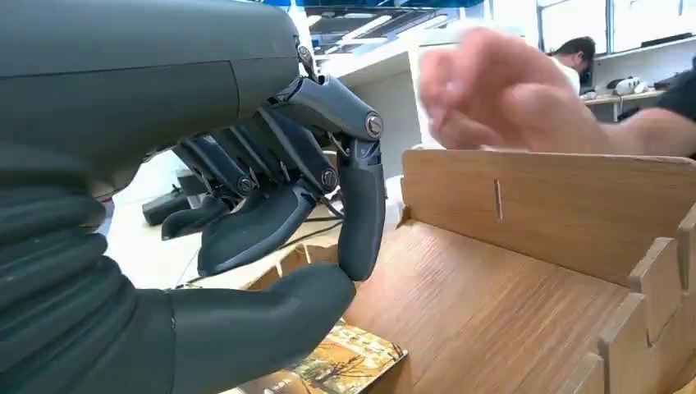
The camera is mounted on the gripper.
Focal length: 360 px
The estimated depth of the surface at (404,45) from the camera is forty centimetres.
